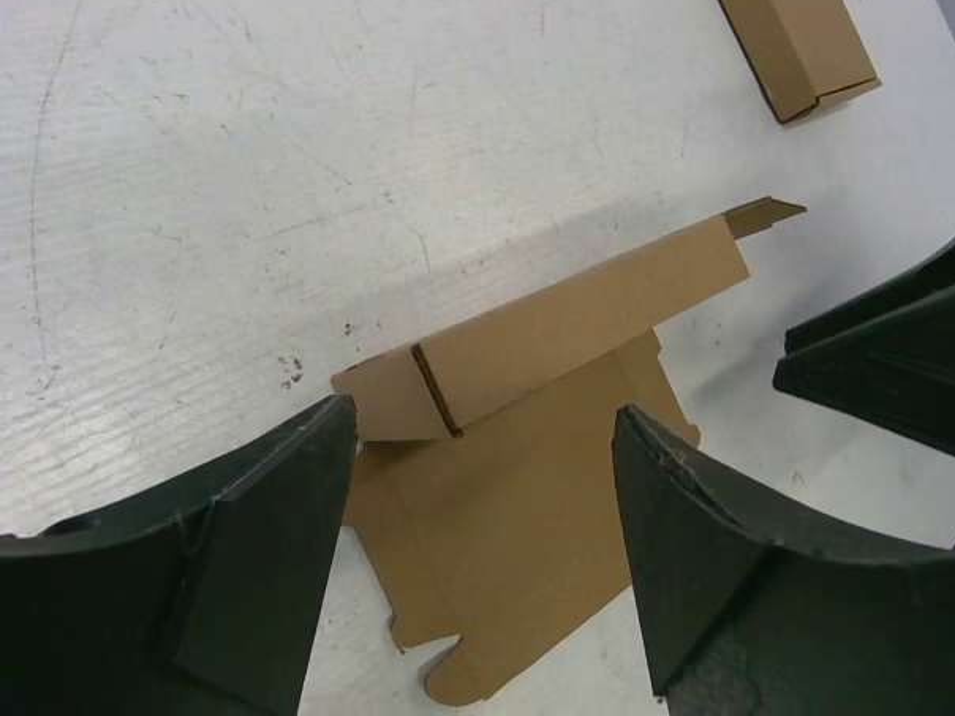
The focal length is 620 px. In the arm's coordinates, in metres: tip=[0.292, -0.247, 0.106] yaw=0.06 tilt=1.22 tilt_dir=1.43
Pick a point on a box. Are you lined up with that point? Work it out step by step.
Box: pixel (785, 8)
Spot straight below the gripper: (469, 419)
Offset right in the image ≈ 0.219 m
Offset up in the image ≈ 0.270 m
Image right, in the arm's axes = (cos(yaw), sin(yaw)) = (cos(0.06), sin(0.06)) = (0.998, 0.060)
Image up, in the arm's axes = (-sin(yaw), cos(yaw)) = (-0.060, 0.998)
Move = offset right · image right + offset up · image up = 0.219 · (0.998, 0.060) + 0.270 · (-0.060, 0.998) = (0.202, 0.283) m
New position = tip + move = (0.292, -0.247) + (0.202, 0.283) = (0.494, 0.036) m
Distance to move = √(0.202² + 0.283²) = 0.348 m
Lined up (within 0.02 m)? 0.348 ≥ 0.02, so no
